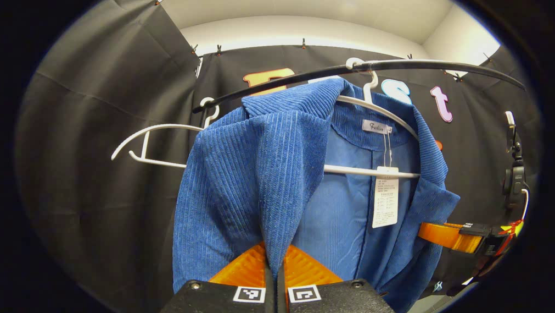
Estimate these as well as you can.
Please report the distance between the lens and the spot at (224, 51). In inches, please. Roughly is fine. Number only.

36

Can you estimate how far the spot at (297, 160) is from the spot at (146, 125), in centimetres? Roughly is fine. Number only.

67

